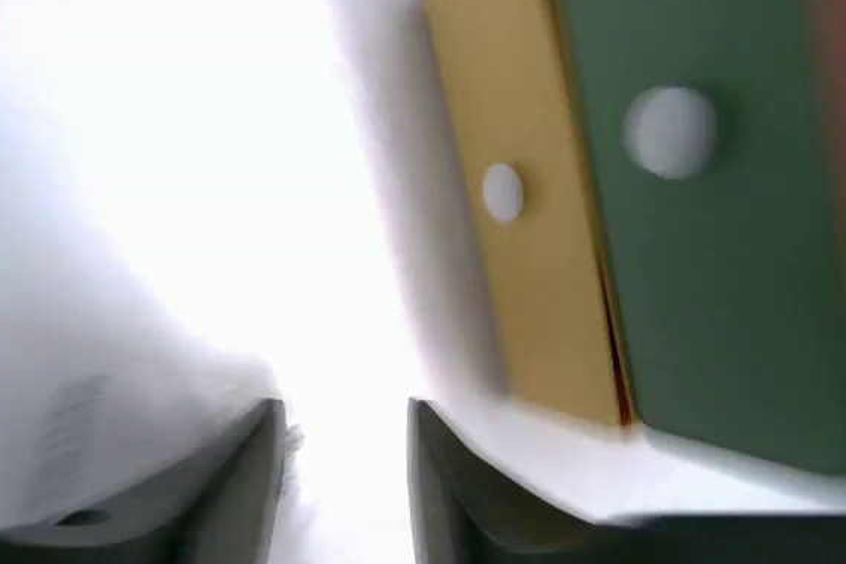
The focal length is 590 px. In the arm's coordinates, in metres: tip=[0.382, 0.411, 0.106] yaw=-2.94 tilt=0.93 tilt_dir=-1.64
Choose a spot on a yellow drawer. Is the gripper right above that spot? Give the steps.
Yellow drawer: at (493, 27)
Spot straight below the gripper: (272, 386)
Error right in the picture ≈ 0.067 m
Error up in the picture ≈ 0.133 m
Picture right, in the arm's axes = (cos(yaw), sin(yaw)) = (cos(-2.94), sin(-2.94)) = (-0.980, -0.200)
Picture up, in the arm's axes = (-sin(yaw), cos(yaw)) = (0.200, -0.980)
Move = error right × picture right + error up × picture up = 0.067 × (-0.980, -0.200) + 0.133 × (0.200, -0.980) = (-0.039, -0.144) m
Target = tip + move = (0.382, 0.411) + (-0.039, -0.144) = (0.343, 0.267) m
Distance to move = √((-0.039)² + (-0.144)²) = 0.149 m
Lined up (within 0.02 m)? 0.149 ≥ 0.02, so no
